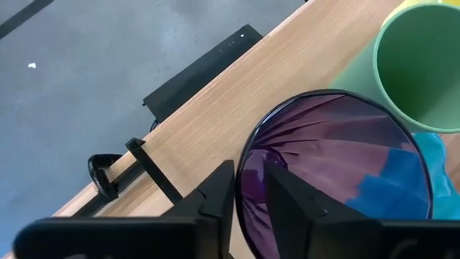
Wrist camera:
Q1. Relative to the gripper's current aim, how far over and up or down is the mug @ (403, 72)?
1. 5 inches left; 1 inch down 2. 5 inches left; 1 inch up 3. 5 inches right; 1 inch up 4. 5 inches right; 1 inch down
A1. 3

Q2. How far does the mug @ (403, 72) lie from the point of view of this shot?
1. 29 inches 2. 8 inches 3. 15 inches
A2. 2

